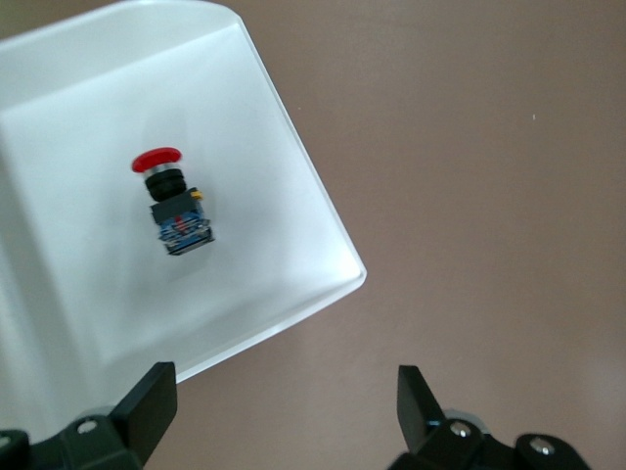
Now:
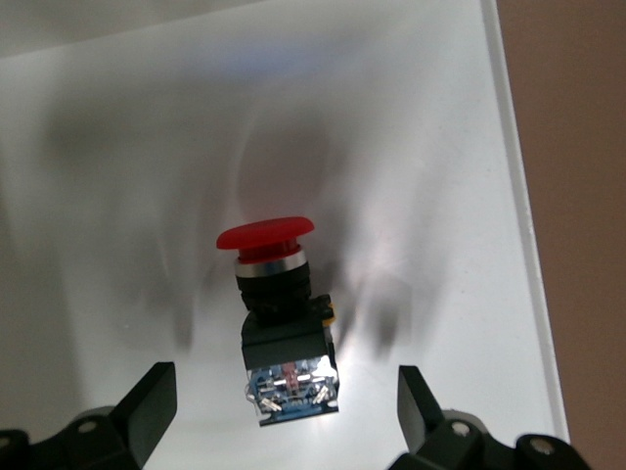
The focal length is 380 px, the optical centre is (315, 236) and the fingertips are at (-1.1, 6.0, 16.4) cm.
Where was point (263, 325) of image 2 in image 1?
[161, 200]
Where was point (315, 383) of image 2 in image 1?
[194, 224]
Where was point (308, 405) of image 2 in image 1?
[193, 237]
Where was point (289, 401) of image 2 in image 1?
[181, 237]
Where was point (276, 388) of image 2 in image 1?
[173, 230]
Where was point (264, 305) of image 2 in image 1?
[159, 189]
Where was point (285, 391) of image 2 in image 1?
[178, 231]
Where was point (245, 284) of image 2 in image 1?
[148, 181]
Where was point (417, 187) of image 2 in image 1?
[238, 131]
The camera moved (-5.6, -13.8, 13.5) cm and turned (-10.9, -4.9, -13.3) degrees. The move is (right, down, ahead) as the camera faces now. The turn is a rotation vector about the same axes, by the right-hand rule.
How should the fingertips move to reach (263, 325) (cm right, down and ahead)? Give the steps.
Match in image 1: (161, 200)
Lens distortion: small
Corrected for the turn = (161, 200) rotated by (10.9, 4.9, 13.3) degrees = (212, 96)
Disparity in y = 96 − 325 = -229 px
Pixels from centre = 96 − 236 = -140 px
Depth = (focal length × move down − pixels from centre × move ahead) ÷ disparity = (380 × (-13.8) − (-140) × 13.5) ÷ (-229) = (-5244 − (-1890)) ÷ (-229) = -3354 ÷ (-229) = 14.6 cm
Right of the camera = (x − centre x) × depth ÷ focal length = (263 − 315) × 14.6 ÷ 380 = -2.0 cm
Down from the camera = (y − centre y) × depth ÷ focal length = (325 − 236) × 14.6 ÷ 380 = 3.4 cm
Offset = (right, down, depth) − fingertips = (-2.0, 3.4, 14.6) − (-1.1, 6.0, 16.4) = (-0.9, -2.6, -1.8) cm
Would the fingertips close on that exact spot? no
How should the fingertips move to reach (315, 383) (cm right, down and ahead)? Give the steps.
Match in image 1: (194, 224)
Lens distortion: small
Corrected for the turn = (194, 224) rotated by (10.9, 4.9, 13.3) degrees = (240, 128)
Disparity in y = 128 − 383 = -255 px
Pixels from centre = 128 − 236 = -108 px
Depth = (focal length × move down − pixels from centre × move ahead) ÷ disparity = (380 × (-13.8) − (-108) × 13.5) ÷ (-255) = (-5244 − (-1458)) ÷ (-255) = -3786 ÷ (-255) = 14.8 cm
Right of the camera = (x − centre x) × depth ÷ focal length = (315 − 315) × 14.8 ÷ 380 = 0.0 cm
Down from the camera = (y − centre y) × depth ÷ focal length = (383 − 236) × 14.8 ÷ 380 = 5.7 cm
Offset = (right, down, depth) − fingertips = (0.0, 5.7, 14.8) − (-1.1, 6.0, 16.4) = (1.1, -0.3, -1.6) cm
Would the fingertips close on that exact spot? yes
